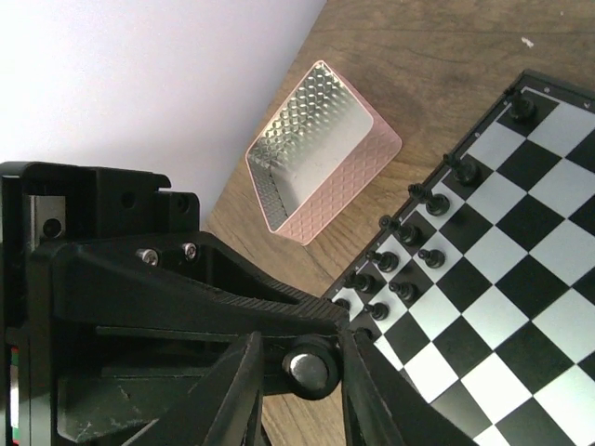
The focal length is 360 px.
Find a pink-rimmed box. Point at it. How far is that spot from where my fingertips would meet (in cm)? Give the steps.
Where the fingertips would meet: pixel (301, 353), depth ≈ 9.5 cm
Pink-rimmed box: pixel (325, 144), depth ≈ 47.4 cm
Forward = object depth - fingertip depth = 47.4 - 9.5 = 37.9 cm
Right of the fingertips ≈ 3.8 cm
Down from the fingertips ≈ -13.7 cm
Distance = √(forward² + right² + down²) = √(37.9² + 3.8² + (-13.7)²) = 40.5 cm
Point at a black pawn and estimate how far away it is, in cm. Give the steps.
Position in the image: (434, 257)
Edge pixels: (421, 258), (444, 258)
Size in the image = 444 - 421 = 23 px
Actual size ≈ 1.8 cm
Distance = focal length · actual size / size in the image = 360 · 1.8 / 23 = 28.2 cm
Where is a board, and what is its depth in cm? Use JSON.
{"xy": [493, 343], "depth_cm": 24.6}
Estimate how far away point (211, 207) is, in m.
0.744
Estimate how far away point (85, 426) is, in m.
0.099
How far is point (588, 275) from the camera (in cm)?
21.9
